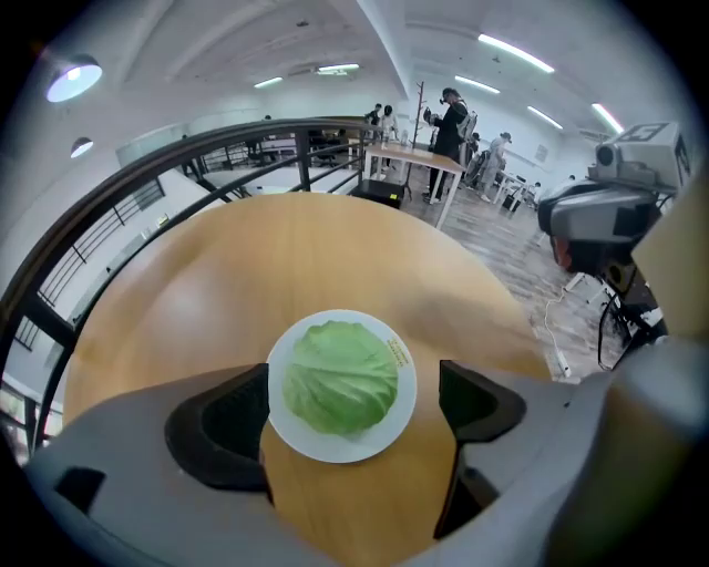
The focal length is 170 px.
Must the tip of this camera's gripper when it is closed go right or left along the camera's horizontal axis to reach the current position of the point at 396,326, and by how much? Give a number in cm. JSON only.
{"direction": "right", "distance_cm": 4.2}

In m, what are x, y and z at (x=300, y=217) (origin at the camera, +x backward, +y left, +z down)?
(-0.355, 0.124, -0.146)

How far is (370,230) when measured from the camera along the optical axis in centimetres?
33.3

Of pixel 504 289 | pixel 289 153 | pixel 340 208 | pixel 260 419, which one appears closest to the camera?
pixel 260 419

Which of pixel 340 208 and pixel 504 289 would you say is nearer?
pixel 504 289

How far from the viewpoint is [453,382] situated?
0.085 m

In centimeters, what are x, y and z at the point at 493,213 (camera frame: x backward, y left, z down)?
(-258.1, -269.2, -134.6)

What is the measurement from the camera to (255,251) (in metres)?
0.271

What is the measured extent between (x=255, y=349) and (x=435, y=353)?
0.208 metres

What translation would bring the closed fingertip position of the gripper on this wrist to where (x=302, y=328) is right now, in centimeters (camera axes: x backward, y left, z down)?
(-6.8, 6.6, -0.2)

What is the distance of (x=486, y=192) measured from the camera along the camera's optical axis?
10.302ft

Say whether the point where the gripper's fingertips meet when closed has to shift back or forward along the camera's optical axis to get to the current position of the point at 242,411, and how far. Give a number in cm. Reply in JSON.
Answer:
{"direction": "back", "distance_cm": 4.8}

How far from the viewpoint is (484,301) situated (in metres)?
0.233

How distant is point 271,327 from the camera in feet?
0.606

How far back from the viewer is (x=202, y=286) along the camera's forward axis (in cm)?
21.3

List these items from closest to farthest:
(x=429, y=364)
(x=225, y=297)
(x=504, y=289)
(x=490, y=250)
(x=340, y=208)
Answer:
1. (x=429, y=364)
2. (x=225, y=297)
3. (x=504, y=289)
4. (x=340, y=208)
5. (x=490, y=250)

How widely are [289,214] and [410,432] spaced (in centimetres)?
44.1

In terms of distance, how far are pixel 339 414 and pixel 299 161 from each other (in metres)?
1.206

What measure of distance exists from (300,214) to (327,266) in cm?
19.3

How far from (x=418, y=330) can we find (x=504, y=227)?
132.52 inches

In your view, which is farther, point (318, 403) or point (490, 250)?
point (490, 250)

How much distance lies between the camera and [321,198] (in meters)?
0.429

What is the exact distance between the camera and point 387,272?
10.14 inches

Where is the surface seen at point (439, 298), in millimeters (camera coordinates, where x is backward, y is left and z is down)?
(-232, -124, 24)

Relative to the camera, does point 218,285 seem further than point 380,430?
Yes

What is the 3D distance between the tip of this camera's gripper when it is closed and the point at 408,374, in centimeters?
7.4

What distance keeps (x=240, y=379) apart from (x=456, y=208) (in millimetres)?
3170
